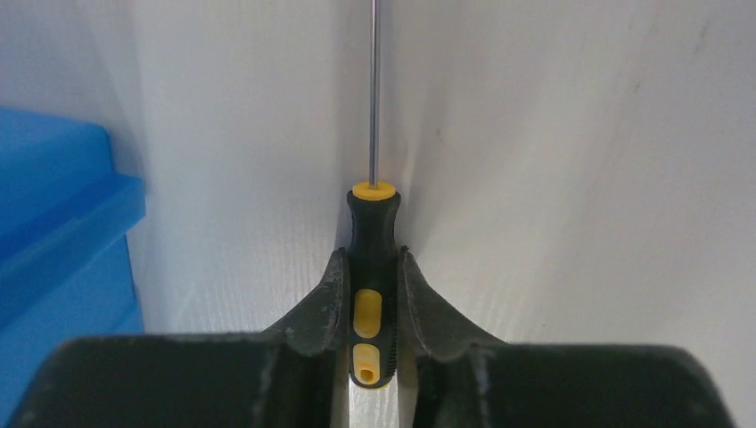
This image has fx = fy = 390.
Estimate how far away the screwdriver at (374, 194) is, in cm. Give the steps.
True size: about 1.8 cm
Opposite edges: (347, 194), (399, 194)
Size in the image = 399 - 347 = 52 px
Distance = focal length * true size / size in the image = 390 * 1.8 / 52 = 13.5 cm
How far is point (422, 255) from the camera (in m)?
0.153
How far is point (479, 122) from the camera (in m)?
0.128
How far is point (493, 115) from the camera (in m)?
0.127
